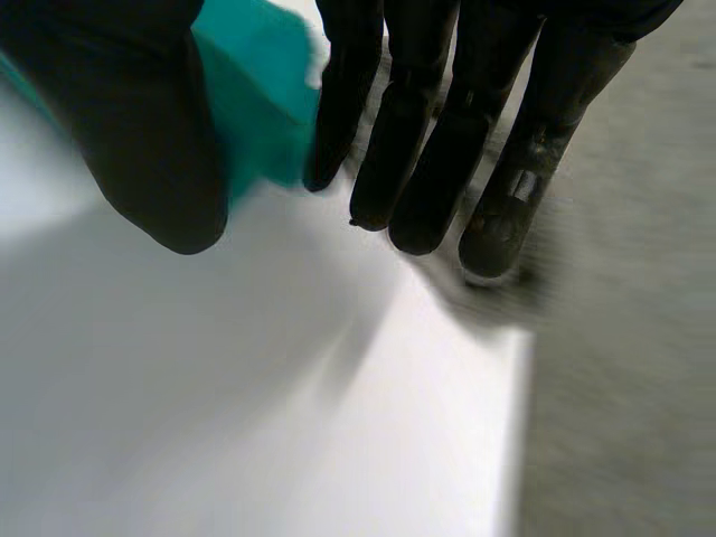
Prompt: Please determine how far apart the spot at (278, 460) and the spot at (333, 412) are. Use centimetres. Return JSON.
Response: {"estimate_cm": 3}

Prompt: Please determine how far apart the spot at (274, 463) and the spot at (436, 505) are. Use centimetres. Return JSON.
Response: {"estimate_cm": 8}

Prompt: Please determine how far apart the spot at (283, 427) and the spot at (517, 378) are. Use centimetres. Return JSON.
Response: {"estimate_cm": 17}

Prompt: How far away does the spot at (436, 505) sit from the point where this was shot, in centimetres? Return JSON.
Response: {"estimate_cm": 19}

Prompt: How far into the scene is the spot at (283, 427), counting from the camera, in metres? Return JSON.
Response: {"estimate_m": 0.15}

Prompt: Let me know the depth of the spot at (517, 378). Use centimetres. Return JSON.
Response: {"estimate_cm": 27}

